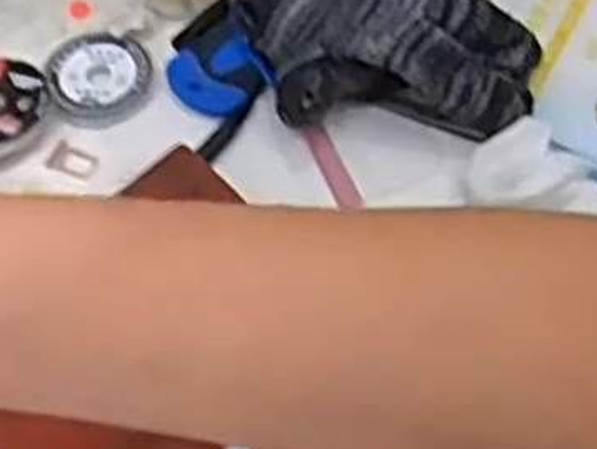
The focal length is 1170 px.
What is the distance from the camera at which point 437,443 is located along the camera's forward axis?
0.312m

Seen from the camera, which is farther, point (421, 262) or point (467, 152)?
point (467, 152)

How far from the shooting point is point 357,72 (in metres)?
0.497

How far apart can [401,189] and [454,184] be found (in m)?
0.023

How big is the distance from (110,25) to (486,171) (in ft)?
0.618

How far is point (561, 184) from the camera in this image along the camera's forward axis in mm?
474

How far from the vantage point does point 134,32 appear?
53.9 centimetres

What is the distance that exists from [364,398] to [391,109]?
0.789ft

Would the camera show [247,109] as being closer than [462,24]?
No

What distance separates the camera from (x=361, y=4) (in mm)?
488

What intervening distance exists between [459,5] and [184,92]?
5.14 inches

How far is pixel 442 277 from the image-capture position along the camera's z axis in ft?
0.995

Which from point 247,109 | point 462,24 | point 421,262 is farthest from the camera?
point 247,109

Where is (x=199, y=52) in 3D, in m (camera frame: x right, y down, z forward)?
(-0.045, -0.079, 0.537)

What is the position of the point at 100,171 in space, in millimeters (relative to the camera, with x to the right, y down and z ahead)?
(-85, -23, 513)

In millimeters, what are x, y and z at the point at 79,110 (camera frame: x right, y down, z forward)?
(-96, -50, 522)

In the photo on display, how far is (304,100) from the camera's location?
1.566ft

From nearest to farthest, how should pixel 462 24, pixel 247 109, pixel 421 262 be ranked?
pixel 421 262 → pixel 462 24 → pixel 247 109

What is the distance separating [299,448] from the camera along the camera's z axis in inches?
12.50

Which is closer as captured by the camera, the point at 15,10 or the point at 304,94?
the point at 304,94

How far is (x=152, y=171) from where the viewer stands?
19.72 inches

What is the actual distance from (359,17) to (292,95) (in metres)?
0.043

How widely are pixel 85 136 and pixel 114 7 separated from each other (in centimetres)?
7.0
